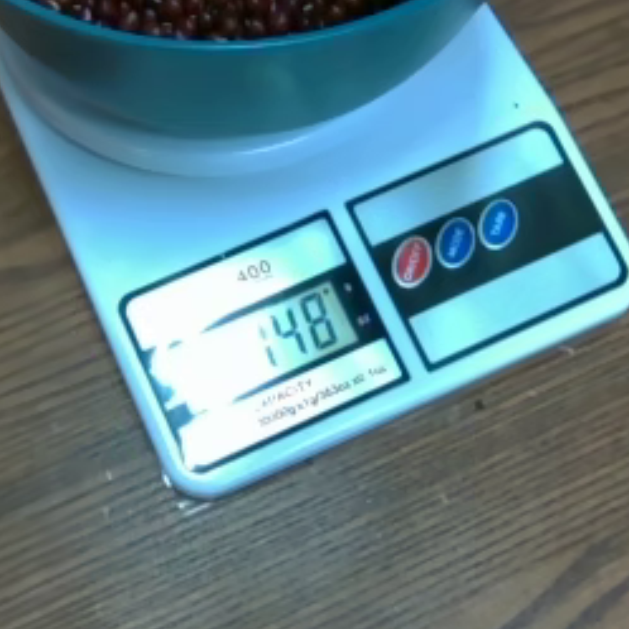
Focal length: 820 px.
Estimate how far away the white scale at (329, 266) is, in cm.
25.0
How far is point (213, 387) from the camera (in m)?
0.232
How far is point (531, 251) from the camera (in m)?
0.240
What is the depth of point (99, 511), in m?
0.240
